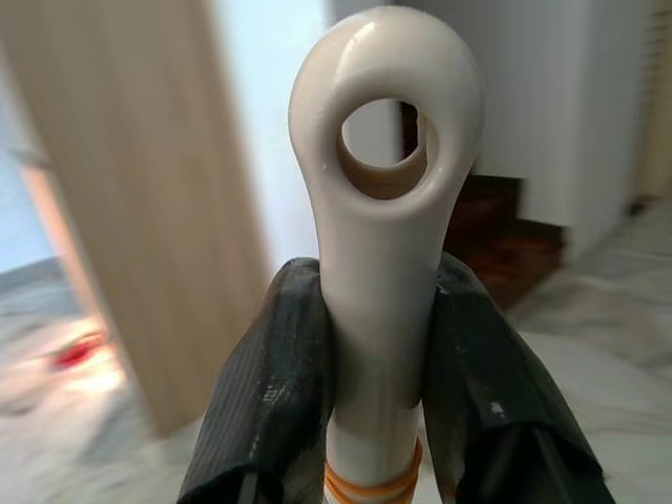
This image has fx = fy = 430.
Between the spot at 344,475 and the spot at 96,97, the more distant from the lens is the spot at 96,97.
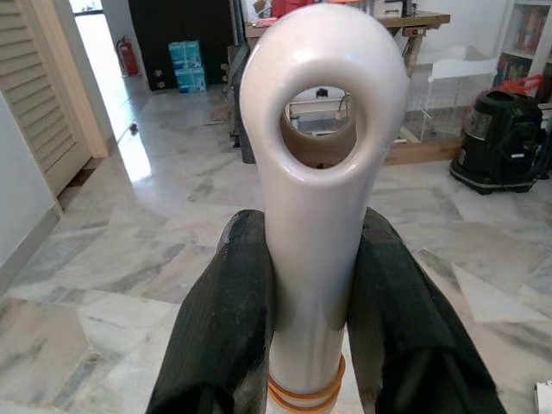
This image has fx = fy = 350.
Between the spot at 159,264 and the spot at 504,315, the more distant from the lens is the spot at 159,264.
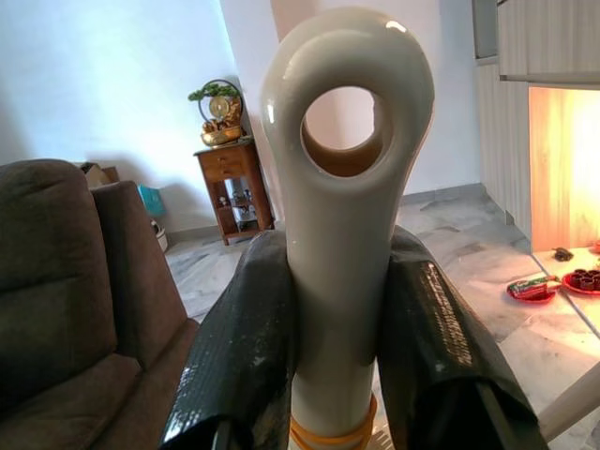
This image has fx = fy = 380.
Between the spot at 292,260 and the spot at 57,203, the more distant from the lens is the spot at 57,203.
